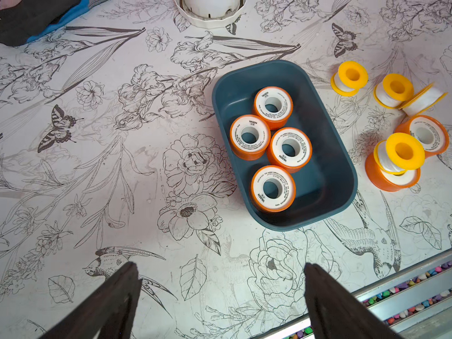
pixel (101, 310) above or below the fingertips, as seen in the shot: below
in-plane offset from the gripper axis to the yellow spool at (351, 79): 0.255 m right, 0.061 m up
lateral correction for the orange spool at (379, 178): right
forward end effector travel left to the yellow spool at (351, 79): 0.347 m
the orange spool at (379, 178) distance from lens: 0.314 m
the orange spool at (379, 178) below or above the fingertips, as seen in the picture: above
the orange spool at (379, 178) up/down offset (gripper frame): 0.071 m down
